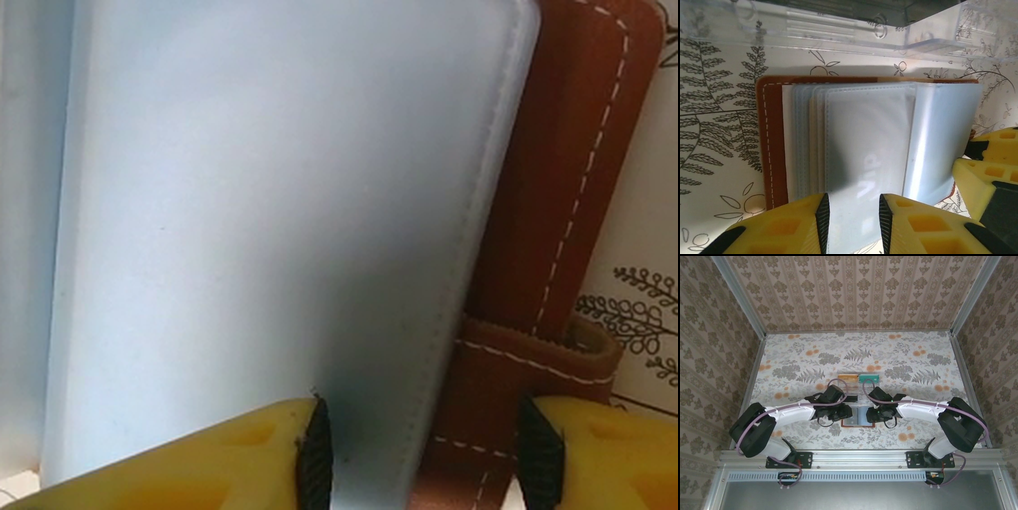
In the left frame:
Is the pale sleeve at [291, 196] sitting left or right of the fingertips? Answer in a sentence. Measured against the claw, the pale sleeve at [291, 196] lies left.
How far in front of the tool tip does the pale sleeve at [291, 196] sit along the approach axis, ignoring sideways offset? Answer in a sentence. Along the gripper's pointing direction, the pale sleeve at [291, 196] lies ahead of the fingertips by 6 millimeters.
